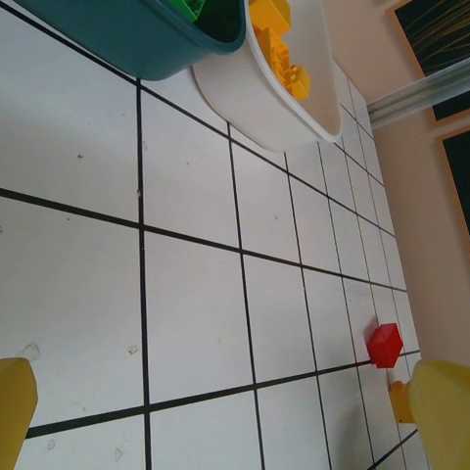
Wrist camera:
To be level with the small red brick, the gripper must still advance 28.6 cm.
To line up with the small red brick, the gripper must shift right.
